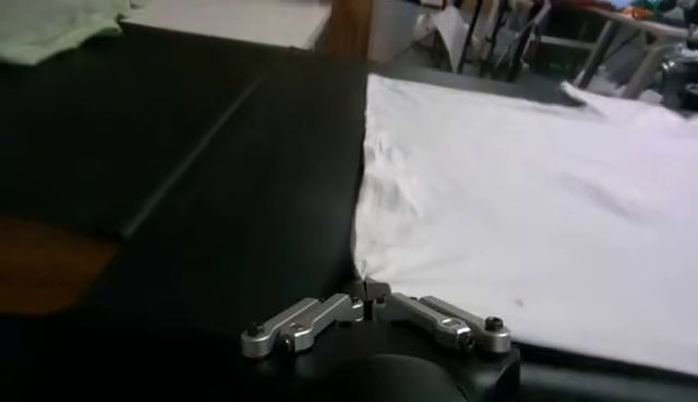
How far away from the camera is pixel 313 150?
1.368ft

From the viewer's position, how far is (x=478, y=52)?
129.00 inches

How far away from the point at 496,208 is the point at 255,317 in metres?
0.261

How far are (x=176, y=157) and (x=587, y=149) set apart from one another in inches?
20.90

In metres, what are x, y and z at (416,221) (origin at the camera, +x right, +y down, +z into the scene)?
(0.064, 0.014, 0.343)

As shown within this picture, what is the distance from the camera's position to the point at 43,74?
48.7cm

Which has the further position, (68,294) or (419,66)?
(419,66)

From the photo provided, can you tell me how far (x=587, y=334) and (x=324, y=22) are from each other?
3.009 feet

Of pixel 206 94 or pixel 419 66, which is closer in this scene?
pixel 206 94

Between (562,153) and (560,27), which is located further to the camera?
(560,27)

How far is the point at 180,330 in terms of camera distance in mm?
235

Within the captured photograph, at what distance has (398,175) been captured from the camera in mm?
395

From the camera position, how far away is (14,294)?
0.240 metres

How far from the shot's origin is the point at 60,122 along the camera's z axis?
40.3 cm

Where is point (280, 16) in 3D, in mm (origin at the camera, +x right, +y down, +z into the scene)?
(-168, -467, 883)

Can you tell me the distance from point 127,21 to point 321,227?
68.2 centimetres

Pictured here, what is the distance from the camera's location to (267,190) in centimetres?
35.2

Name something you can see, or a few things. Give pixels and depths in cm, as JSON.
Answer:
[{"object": "white T-shirt", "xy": [524, 207], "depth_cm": 37.8}]
